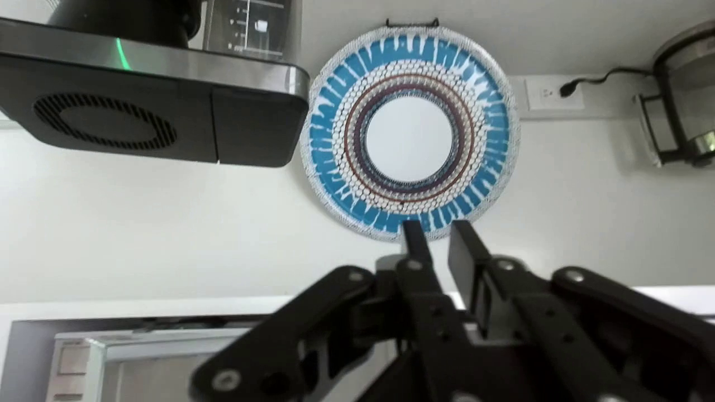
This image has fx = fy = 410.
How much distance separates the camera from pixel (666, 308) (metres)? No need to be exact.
approximately 0.10 metres
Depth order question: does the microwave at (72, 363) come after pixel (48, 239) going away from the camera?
no
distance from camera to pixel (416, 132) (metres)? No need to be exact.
approximately 0.82 metres
